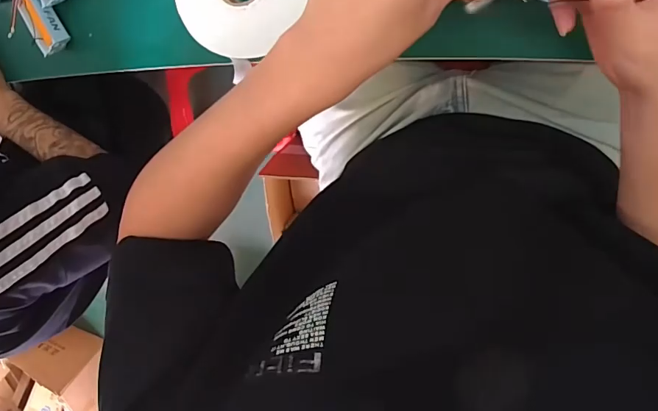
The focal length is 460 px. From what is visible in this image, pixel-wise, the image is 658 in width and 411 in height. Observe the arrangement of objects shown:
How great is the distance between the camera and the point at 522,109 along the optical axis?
16.87 inches

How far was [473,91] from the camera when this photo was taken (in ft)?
1.435

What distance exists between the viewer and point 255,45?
0.345 meters

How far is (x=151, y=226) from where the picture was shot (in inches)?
13.15

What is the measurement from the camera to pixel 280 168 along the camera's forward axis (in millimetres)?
1018

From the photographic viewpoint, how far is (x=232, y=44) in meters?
0.351

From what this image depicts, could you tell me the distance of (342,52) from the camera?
251 mm
